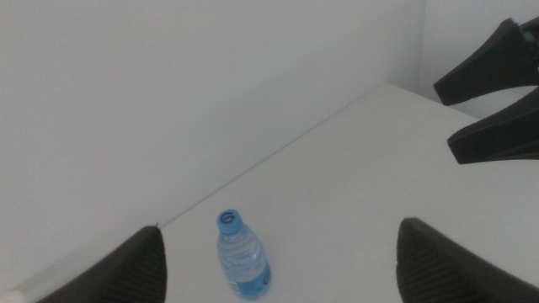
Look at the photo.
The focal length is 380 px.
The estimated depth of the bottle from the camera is 53 centimeters.
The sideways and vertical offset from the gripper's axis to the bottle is 4 centimeters to the left and 25 centimeters down.
